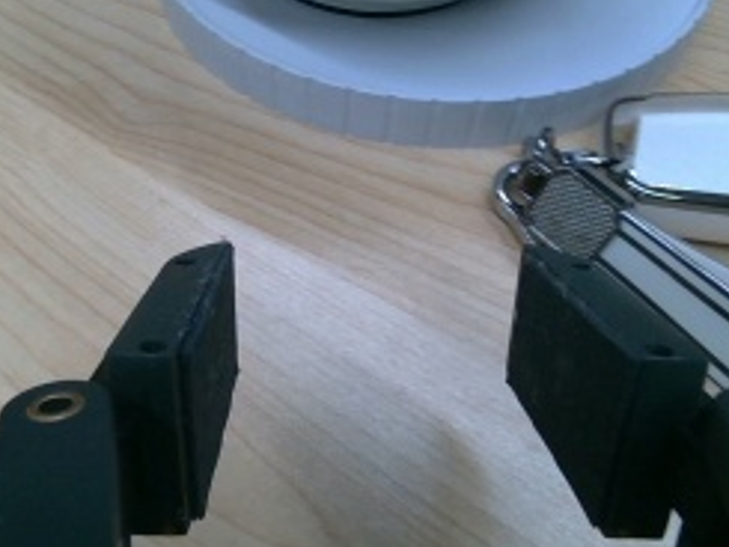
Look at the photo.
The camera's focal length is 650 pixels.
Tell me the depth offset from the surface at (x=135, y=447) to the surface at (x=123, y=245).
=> 0.071 metres.
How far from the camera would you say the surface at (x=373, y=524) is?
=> 0.115 metres.
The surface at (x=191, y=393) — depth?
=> 0.072 metres.
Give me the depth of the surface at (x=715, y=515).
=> 0.067 metres.
